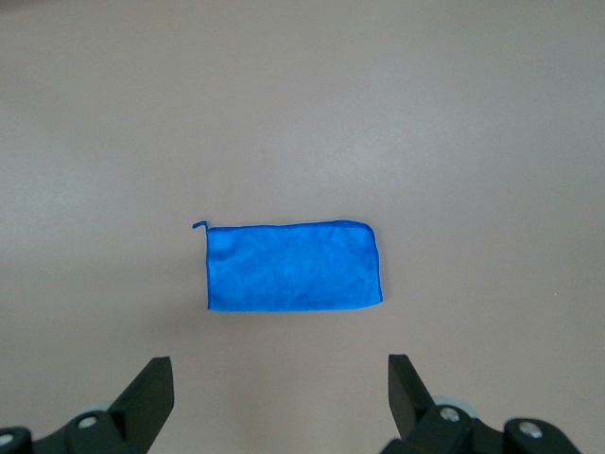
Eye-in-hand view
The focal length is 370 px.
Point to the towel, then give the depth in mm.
(292, 268), 619 mm
